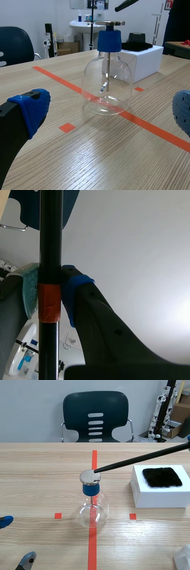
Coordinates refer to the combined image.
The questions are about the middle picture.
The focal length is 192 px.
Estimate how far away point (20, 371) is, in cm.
209.9
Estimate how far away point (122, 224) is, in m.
1.22
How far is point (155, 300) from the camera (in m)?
1.54
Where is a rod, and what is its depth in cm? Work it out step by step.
Pixel: (50, 213)
Edge pixels: (39, 266), (60, 266)
Size in the image = 60 - 39 = 21 px
Physical size ~ 1.2 cm
Depth = focal length * physical size / size in the image = 192 * 1.2 / 21 = 11.0 cm
